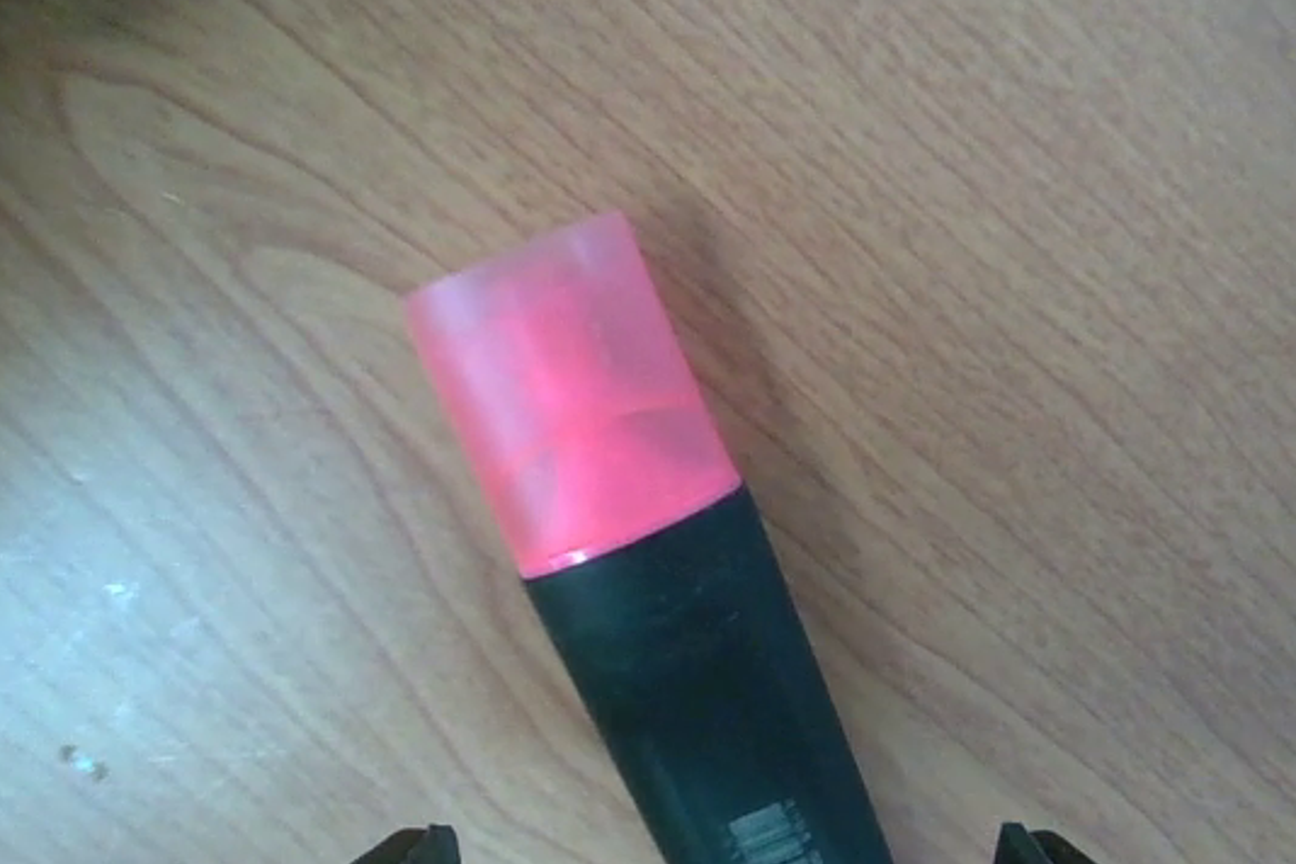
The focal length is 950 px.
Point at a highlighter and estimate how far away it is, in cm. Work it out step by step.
Pixel: (624, 508)
Edges: (580, 697), (790, 602)
Size in the image = √((790 − 580)² + (697 − 602)²) = 230 px
Physical size ≈ 2.6 cm
Depth = focal length × physical size / size in the image = 950 × 2.6 / 230 = 10.7 cm
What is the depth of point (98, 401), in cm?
11.1
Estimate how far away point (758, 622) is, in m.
0.105
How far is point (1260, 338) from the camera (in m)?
0.116
